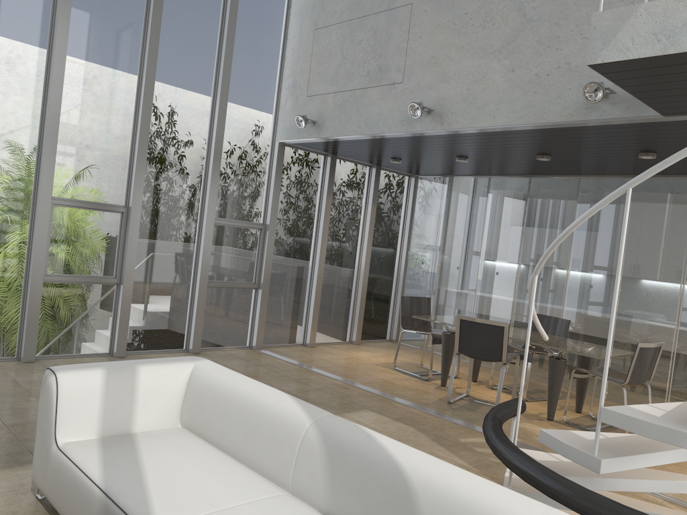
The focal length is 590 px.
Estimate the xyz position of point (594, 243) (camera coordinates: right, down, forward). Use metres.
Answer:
(3.10, -0.17, 7.37)

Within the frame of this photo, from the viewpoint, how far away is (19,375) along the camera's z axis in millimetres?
5315

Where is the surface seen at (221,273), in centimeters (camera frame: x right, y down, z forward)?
(-150, 19, 732)

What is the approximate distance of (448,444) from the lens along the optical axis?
15.7ft

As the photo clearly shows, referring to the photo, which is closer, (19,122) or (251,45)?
(19,122)

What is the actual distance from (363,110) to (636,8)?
355cm

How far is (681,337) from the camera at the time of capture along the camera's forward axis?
6623 mm

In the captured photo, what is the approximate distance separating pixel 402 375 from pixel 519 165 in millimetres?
2935

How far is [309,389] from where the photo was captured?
6005 mm

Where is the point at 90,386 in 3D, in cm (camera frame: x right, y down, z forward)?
(-131, 67, 309)

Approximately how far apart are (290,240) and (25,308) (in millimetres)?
3341

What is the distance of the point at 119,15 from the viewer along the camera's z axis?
20.2 ft

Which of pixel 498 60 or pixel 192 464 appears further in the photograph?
pixel 498 60

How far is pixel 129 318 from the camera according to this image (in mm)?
6568

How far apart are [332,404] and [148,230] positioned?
2.86 m

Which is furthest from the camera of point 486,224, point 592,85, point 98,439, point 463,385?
point 486,224

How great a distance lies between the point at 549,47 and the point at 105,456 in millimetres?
4476

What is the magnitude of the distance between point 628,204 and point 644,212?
206 inches

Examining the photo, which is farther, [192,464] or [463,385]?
[463,385]

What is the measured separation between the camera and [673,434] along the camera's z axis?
213 cm

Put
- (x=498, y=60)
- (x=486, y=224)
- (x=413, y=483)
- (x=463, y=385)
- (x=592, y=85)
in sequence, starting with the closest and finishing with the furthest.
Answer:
1. (x=413, y=483)
2. (x=592, y=85)
3. (x=498, y=60)
4. (x=463, y=385)
5. (x=486, y=224)

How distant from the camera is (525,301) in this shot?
7.96 meters

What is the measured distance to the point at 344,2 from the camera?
22.5 ft
